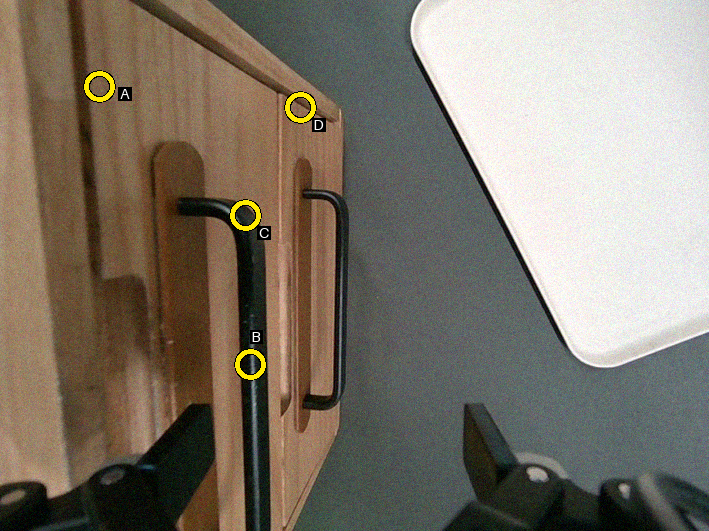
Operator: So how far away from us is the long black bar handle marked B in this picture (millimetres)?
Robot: 185
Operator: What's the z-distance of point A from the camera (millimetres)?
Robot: 134
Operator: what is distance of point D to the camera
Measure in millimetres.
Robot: 304
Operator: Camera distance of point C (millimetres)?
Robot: 176
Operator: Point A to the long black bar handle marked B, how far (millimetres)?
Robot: 117
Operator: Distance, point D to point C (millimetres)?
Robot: 158
